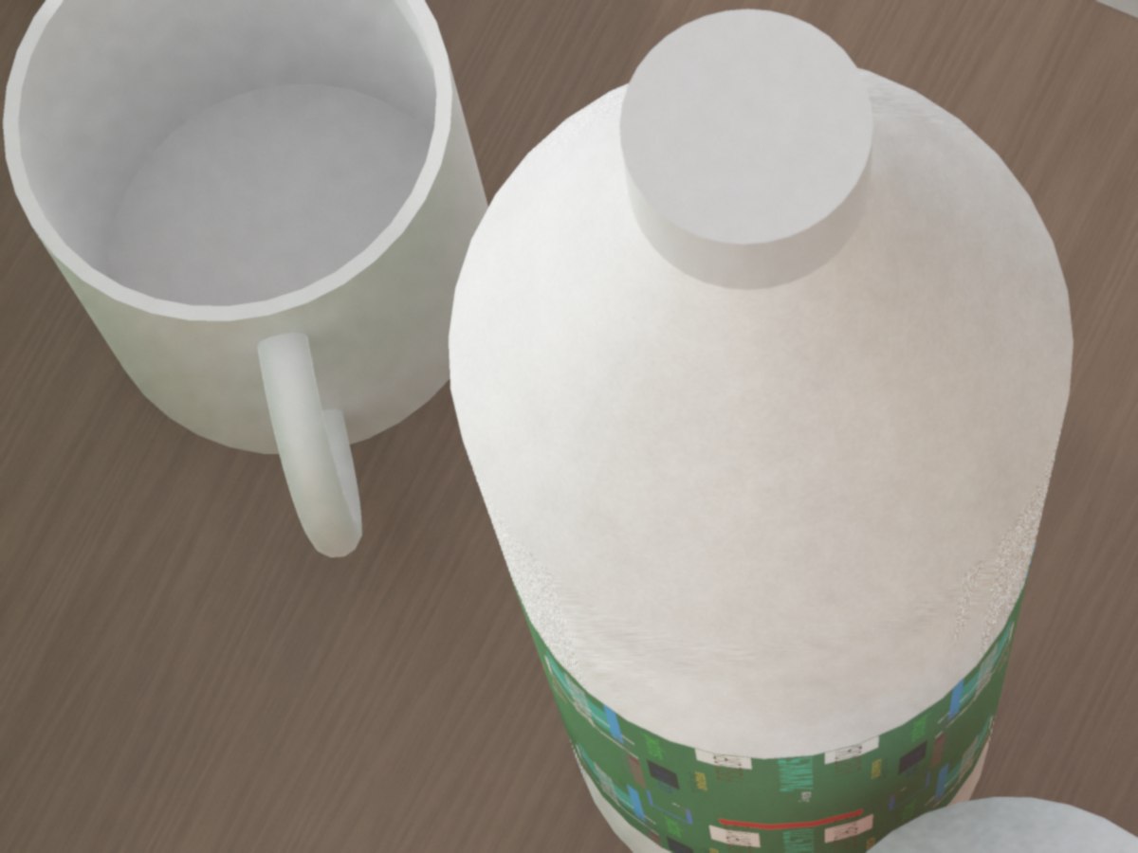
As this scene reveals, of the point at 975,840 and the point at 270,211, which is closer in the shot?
the point at 975,840

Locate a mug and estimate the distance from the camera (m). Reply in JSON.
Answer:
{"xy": [255, 209], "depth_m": 0.721}

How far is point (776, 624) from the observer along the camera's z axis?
44.6 centimetres

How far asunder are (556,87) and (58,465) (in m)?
0.138

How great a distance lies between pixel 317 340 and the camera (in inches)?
25.36

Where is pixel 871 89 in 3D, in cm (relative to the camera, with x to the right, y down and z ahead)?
(4.2, -4.7, 45.3)

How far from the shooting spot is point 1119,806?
671mm

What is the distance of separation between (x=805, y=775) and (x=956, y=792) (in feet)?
0.337

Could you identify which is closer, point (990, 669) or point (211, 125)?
point (990, 669)

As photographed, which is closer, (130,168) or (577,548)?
(577,548)

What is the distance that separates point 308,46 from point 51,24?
77 mm

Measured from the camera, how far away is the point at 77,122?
0.681 m

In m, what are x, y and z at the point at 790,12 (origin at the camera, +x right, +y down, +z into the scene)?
(0.049, -0.092, 0.730)

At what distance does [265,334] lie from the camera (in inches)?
24.94

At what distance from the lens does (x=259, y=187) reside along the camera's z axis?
2.370 feet

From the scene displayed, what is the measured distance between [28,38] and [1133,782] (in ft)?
0.884

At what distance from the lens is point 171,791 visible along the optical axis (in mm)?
687

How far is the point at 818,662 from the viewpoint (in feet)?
1.516
